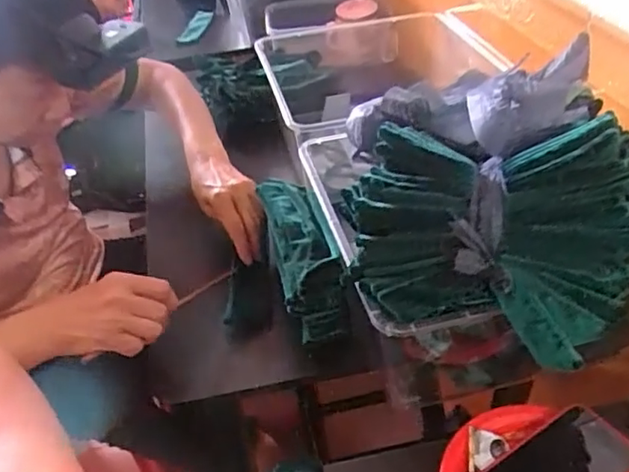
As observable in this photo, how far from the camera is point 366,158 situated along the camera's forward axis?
1.850 ft

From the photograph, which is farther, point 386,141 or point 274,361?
point 274,361

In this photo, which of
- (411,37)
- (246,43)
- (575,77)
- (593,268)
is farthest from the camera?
(246,43)

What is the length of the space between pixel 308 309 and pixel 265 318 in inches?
2.62

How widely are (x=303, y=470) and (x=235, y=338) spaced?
0.171 meters

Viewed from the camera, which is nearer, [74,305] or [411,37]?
[74,305]

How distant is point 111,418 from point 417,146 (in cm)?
39.8

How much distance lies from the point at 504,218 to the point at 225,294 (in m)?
0.337

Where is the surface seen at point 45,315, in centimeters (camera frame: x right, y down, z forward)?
(-25.1, 7.4, 53.0)

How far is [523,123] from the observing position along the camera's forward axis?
43.8 cm

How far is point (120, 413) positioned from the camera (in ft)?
1.877

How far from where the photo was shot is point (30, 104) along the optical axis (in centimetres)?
60.1

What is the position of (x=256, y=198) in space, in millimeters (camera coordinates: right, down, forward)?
(-69, -43, 685)

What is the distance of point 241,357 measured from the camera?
0.597 m

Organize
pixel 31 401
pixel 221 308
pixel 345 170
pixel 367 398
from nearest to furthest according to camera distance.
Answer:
pixel 31 401 < pixel 367 398 < pixel 221 308 < pixel 345 170

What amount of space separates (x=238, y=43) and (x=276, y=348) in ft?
2.931

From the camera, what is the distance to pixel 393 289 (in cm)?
44.5

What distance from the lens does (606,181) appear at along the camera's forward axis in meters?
0.398

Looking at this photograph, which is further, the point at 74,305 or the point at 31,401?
the point at 74,305

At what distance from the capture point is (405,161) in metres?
0.451

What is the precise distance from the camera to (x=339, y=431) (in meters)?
0.577

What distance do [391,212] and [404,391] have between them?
0.683 ft

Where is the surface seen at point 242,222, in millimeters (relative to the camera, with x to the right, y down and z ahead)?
(-85, -15, 684)
